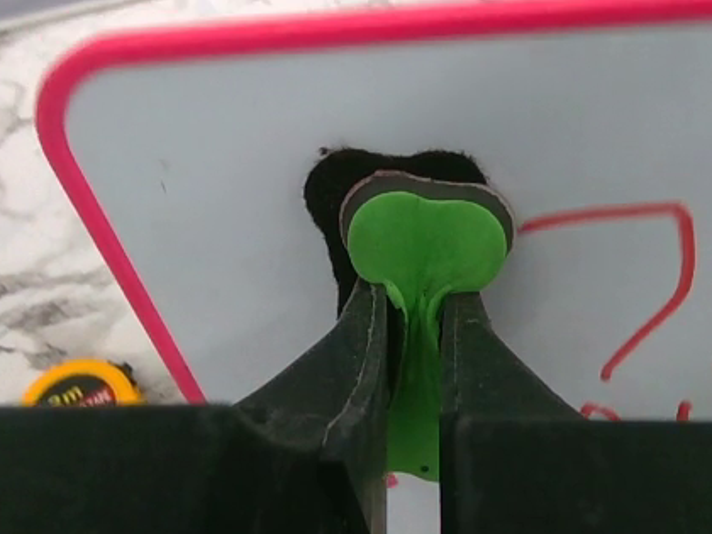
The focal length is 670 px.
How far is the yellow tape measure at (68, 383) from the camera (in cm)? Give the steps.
Physical span ≈ 5.1 cm
Edges: (31, 383), (136, 383)
Span in pixels = 136 - 31 = 105 px
Distance = focal length × physical span / span in pixels = 670 × 5.1 / 105 = 32.5 cm
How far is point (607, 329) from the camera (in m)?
0.172
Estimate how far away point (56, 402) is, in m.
0.325
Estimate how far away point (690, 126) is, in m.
0.139
